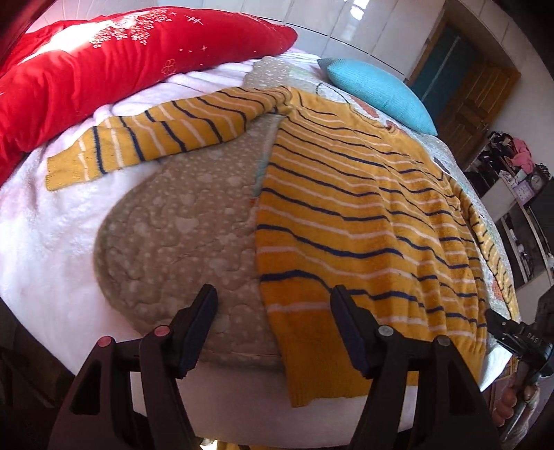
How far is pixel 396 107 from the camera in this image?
20.19 inches

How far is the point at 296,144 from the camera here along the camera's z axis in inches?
9.95

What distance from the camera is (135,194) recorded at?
14.3 centimetres

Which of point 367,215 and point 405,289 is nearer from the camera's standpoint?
point 405,289

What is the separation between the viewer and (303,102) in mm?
347

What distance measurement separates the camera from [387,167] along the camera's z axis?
0.300 m

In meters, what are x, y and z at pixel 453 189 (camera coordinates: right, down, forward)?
(0.417, -0.097, 0.356)

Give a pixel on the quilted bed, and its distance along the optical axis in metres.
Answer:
[180,242], 0.138 metres

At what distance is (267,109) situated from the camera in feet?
0.852

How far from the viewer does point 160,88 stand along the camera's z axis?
29.2 cm

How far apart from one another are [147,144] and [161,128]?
0.102 feet

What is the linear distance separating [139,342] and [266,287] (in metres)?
0.084

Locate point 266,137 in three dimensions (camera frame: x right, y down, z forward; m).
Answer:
(-0.010, -0.120, 0.253)

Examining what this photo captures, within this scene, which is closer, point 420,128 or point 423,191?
point 423,191

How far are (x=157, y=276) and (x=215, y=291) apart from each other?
0.040 m

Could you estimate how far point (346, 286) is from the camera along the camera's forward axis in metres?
0.152

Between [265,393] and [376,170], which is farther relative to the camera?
[376,170]

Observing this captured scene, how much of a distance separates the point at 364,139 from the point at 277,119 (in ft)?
0.553
